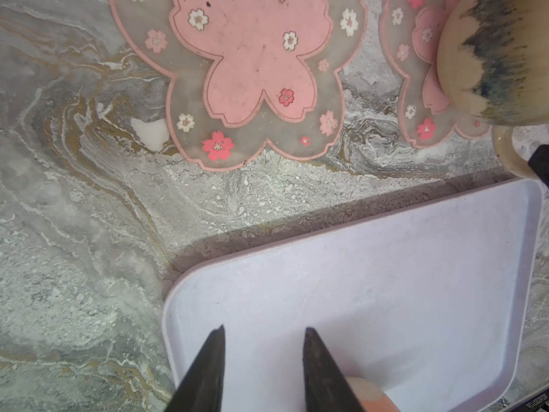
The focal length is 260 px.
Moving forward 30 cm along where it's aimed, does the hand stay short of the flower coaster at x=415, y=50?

nope

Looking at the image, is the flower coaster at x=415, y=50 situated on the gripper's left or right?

right

